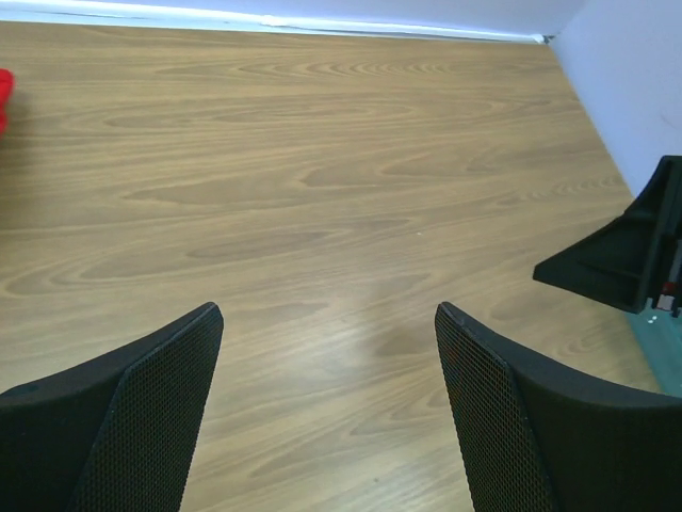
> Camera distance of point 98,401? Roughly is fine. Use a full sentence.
Seen from the camera, point 98,401 lies at a depth of 0.08 m.
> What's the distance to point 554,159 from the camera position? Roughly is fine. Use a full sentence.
From where the picture was taken, point 554,159 is about 0.65 m away.
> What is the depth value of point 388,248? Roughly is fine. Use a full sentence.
The estimated depth of point 388,248 from the camera is 0.49 m.
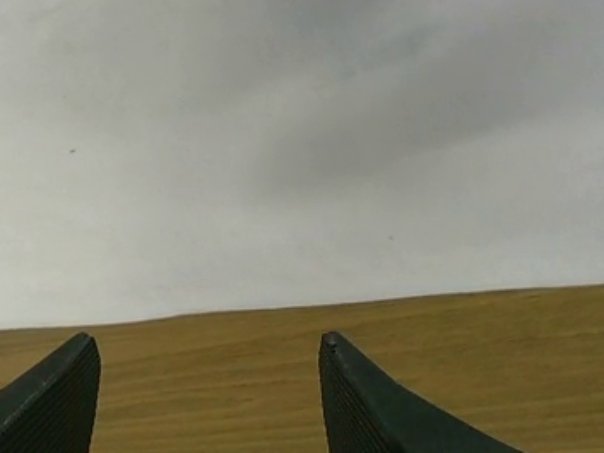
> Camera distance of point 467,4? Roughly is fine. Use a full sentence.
Seen from the camera, point 467,4 lies at a depth of 0.16 m.
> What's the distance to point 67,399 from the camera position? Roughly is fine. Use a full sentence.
From where the picture was taken, point 67,399 is about 0.12 m away.
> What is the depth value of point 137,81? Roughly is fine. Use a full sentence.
The estimated depth of point 137,81 from the camera is 0.18 m.
